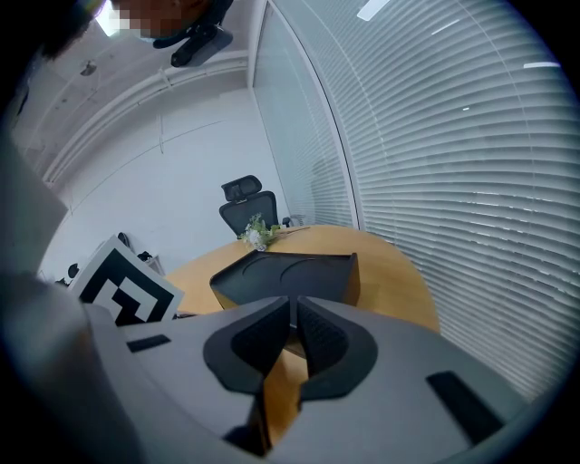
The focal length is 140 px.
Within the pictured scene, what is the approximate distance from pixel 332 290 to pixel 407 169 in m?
0.399

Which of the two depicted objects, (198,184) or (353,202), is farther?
(198,184)

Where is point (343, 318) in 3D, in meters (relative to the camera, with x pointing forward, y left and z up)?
(0.069, -0.029, -0.052)

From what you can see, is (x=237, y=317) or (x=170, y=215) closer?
(x=237, y=317)

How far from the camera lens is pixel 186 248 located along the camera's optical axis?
1.514 meters

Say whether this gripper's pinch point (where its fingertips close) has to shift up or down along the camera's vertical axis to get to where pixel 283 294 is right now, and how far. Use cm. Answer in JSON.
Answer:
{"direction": "down", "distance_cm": 3.1}

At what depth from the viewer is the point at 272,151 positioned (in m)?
1.503

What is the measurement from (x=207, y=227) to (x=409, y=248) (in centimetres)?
188.1

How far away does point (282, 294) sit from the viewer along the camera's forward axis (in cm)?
16.5

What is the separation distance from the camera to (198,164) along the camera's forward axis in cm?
141.2

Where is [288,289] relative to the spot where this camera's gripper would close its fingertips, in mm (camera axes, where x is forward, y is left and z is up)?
(67, 1, -28)

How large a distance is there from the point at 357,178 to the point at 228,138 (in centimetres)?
170.8

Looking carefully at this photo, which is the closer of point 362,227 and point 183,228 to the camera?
point 362,227

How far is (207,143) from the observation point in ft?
4.588

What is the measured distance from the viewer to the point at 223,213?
112.7cm

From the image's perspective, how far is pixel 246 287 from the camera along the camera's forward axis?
0.198 metres

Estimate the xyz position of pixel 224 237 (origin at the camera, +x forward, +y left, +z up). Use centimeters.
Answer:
(161.9, 88.5, -11.2)

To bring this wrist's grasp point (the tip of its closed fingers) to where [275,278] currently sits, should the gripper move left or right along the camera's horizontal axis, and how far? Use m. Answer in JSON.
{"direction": "left", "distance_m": 0.022}

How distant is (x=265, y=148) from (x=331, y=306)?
5.999ft

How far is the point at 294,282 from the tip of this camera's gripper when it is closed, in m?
0.083

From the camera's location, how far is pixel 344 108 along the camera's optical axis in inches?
16.05

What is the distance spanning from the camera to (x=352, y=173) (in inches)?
20.26

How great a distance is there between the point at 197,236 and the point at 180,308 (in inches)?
62.17

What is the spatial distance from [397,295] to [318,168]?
745 millimetres

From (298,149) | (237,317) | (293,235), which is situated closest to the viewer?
(237,317)

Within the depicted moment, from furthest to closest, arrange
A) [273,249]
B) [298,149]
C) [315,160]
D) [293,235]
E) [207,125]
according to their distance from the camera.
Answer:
[207,125] → [298,149] → [315,160] → [293,235] → [273,249]

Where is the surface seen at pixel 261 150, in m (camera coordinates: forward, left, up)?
(1.532, 0.405, 0.962)
